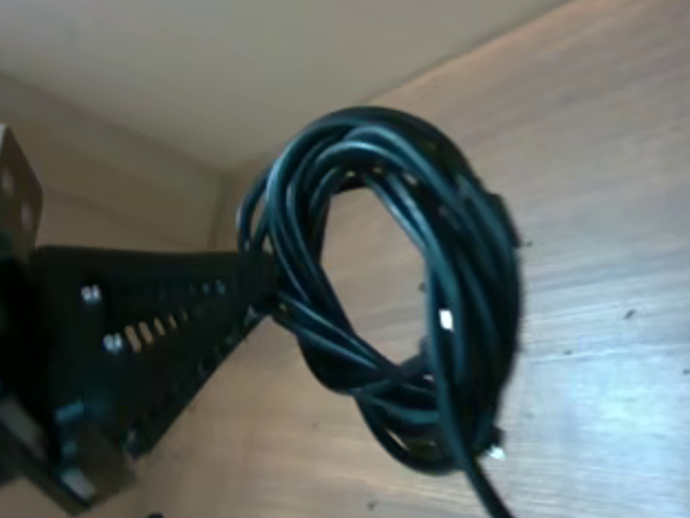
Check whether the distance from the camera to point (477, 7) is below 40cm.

no

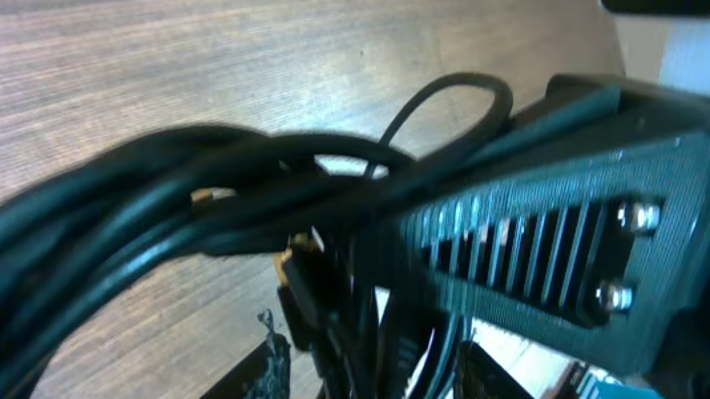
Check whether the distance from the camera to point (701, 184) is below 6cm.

no

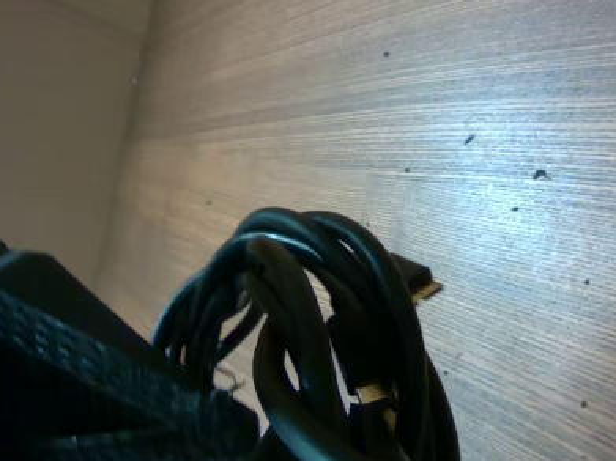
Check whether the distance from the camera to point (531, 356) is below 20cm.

no

